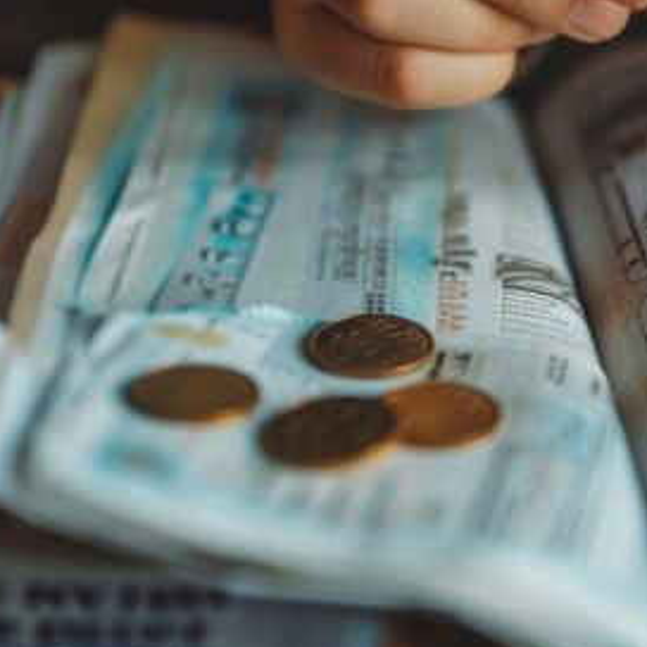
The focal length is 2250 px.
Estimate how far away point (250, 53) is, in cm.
55.1
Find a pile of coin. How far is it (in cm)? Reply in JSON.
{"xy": [331, 415], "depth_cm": 38.2}
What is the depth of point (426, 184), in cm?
48.3
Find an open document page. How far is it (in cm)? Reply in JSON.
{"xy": [246, 286], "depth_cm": 43.1}
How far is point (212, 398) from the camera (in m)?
0.382
